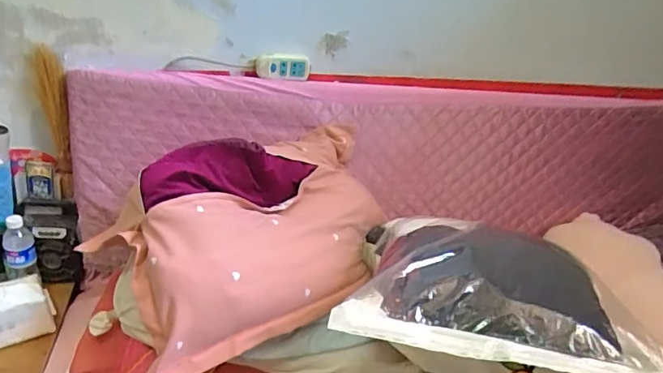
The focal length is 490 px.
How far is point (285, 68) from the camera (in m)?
1.106
